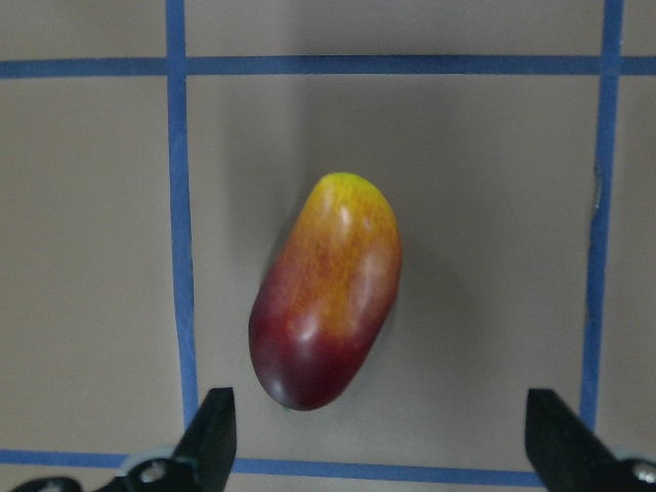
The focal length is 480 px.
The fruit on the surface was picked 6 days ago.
Q1. camera to pixel x=286, y=250 distance pls
A1. 24.4 centimetres

Q2. What distance is there between the mango at x=325, y=291 and the worktop at x=491, y=256?
A2. 10.6 centimetres

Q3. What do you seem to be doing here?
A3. Reaching to pick up a fruit

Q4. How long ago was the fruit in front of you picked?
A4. 6 days ago

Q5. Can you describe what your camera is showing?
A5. A shiny, mango-like fruit, yellow at one end and dark red at the other, lies on a pale surface marked with blue lines, with two dark gripper fingers at the bottom of the view.

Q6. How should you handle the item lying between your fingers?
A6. Grip it gently around its narrower middle so it doesn't bruise or slip.

